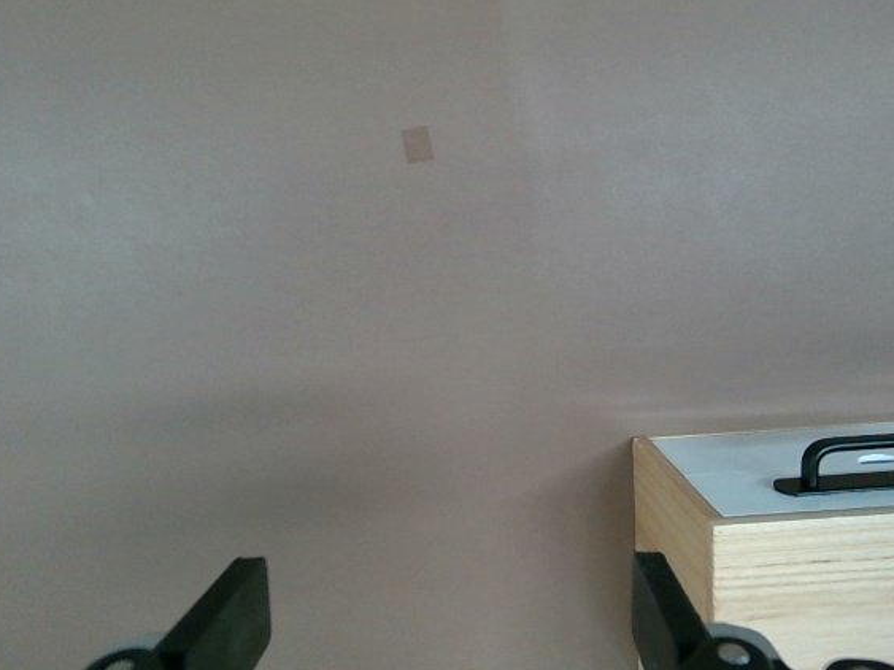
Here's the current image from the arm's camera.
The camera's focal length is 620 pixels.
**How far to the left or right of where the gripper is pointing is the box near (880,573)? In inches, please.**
9.9 in to the right or so.

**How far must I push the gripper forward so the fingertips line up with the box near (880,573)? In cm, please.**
I'd say 20.7 cm.

